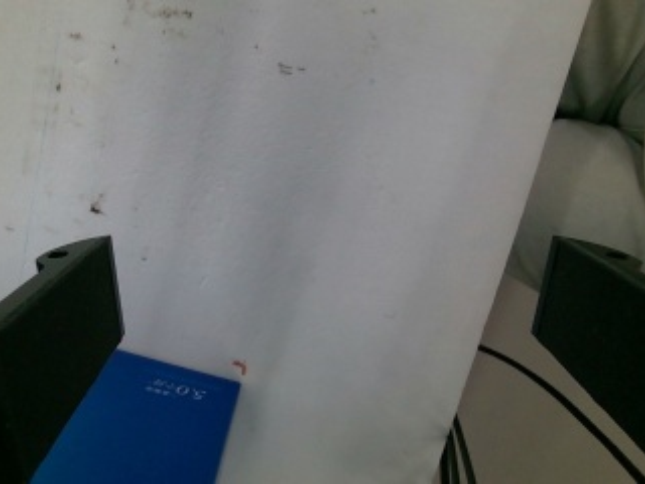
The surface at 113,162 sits 26.0 cm from the camera.
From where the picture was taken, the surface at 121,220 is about 26.5 cm away.
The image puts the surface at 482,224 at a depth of 27.8 cm.
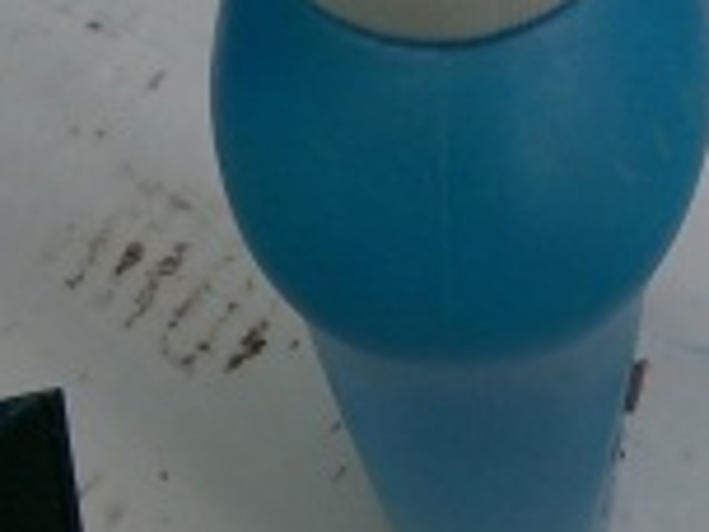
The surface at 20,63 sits 33.1 cm from the camera.
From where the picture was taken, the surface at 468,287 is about 9.1 cm away.
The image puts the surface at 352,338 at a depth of 9.9 cm.
